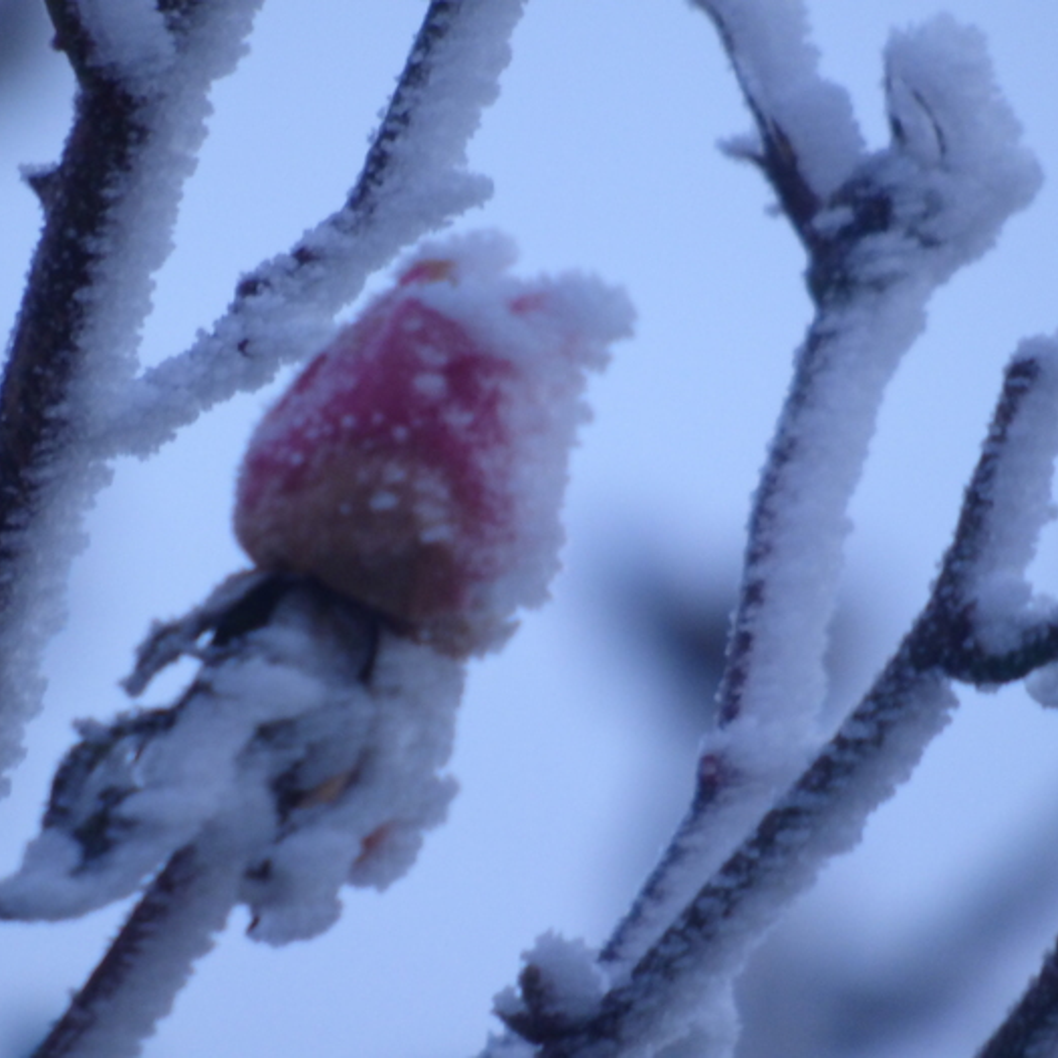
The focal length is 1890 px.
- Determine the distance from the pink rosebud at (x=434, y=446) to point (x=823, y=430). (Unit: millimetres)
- 33 millimetres
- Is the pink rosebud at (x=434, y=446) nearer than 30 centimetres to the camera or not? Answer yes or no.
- yes
